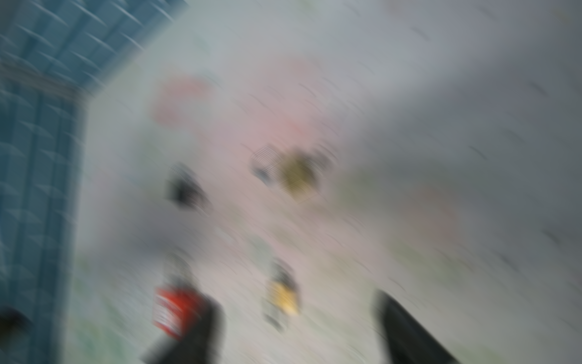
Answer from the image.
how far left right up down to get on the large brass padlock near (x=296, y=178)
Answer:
0.003 m to the right, 0.005 m up
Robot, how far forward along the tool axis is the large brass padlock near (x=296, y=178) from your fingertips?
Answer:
0.128 m
